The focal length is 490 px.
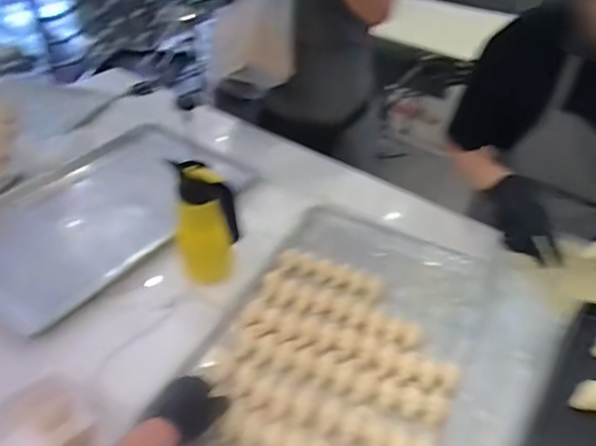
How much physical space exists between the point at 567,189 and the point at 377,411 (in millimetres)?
569

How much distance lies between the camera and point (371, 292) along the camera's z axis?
2.942ft

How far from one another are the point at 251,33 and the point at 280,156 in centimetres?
31.3

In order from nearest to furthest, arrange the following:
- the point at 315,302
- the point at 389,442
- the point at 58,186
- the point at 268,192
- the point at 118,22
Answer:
1. the point at 389,442
2. the point at 315,302
3. the point at 268,192
4. the point at 58,186
5. the point at 118,22

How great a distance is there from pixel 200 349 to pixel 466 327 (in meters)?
0.446

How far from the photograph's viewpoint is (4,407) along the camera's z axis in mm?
757

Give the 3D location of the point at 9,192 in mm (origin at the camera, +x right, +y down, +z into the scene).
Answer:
(-709, -75, 1207)

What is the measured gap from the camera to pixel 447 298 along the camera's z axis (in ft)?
2.888

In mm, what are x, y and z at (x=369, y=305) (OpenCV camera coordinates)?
(128, 147, 872)

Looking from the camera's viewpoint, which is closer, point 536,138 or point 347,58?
point 536,138

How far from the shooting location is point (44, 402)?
0.791m

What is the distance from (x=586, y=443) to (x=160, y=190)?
4.236 ft

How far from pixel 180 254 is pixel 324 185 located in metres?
0.458

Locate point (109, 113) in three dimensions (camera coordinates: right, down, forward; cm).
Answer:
(-65.1, -37.9, 170.2)

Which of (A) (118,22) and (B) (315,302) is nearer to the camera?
(B) (315,302)

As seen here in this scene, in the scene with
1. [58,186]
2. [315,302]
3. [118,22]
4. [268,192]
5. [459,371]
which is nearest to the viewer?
[459,371]

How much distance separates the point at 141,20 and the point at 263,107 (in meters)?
1.166

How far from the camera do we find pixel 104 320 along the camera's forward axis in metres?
0.916

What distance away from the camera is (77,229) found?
1.426 m

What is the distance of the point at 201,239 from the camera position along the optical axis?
90.9 centimetres

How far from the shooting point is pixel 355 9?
3.365 feet

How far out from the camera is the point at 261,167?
46.13 inches
